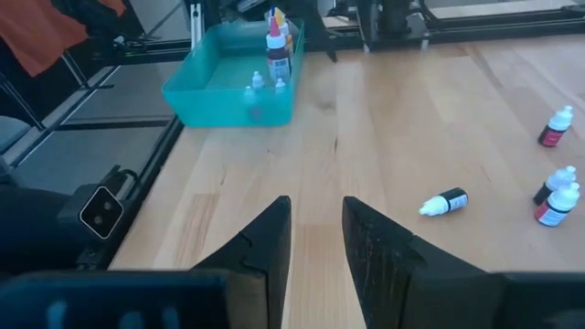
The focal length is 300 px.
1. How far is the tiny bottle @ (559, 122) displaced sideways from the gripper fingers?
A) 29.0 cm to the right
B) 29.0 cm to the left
A
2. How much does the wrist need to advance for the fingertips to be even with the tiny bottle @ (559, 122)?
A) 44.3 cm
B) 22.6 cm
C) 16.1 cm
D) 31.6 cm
B
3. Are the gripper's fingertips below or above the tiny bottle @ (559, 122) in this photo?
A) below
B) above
A
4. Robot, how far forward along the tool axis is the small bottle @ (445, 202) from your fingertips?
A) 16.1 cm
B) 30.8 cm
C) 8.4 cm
A
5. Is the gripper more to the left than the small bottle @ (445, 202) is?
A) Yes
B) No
A
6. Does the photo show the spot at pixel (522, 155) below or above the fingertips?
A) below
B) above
B
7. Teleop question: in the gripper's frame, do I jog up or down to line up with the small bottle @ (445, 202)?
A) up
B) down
B
